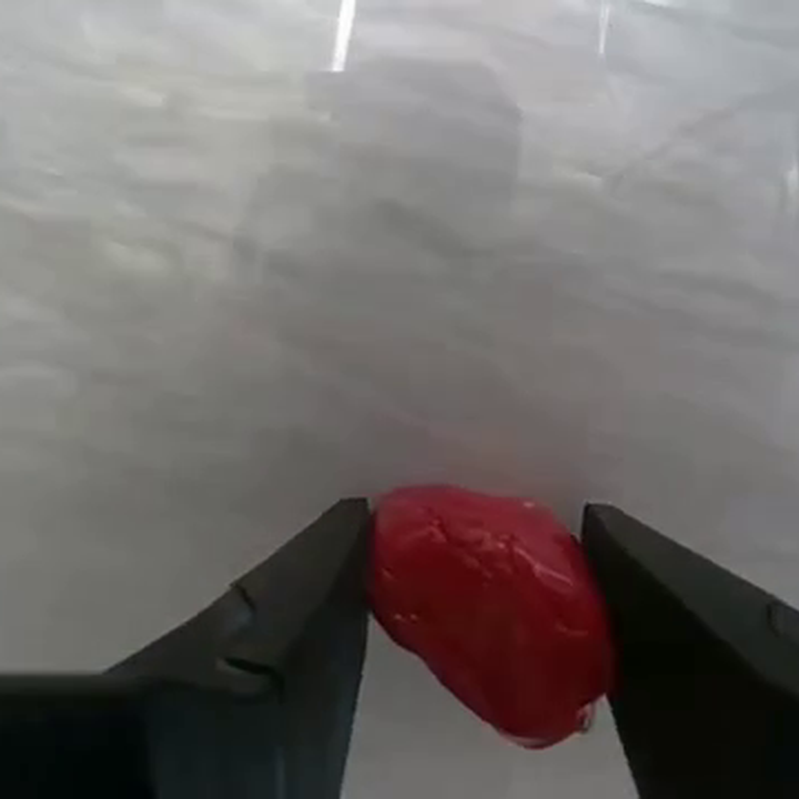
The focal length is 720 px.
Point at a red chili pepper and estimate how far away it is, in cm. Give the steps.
Position in the image: (487, 600)
Edge pixels: (432, 668), (561, 524)
Size in pixels = sqrt((561 - 432)^2 + (668 - 524)^2) = 193 px
Real size ≈ 2.4 cm
Distance from the camera = focal length * real size / size in pixels = 720 * 2.4 / 193 = 9.0 cm
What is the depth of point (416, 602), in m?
0.088
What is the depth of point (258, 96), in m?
0.091
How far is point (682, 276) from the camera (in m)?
0.099
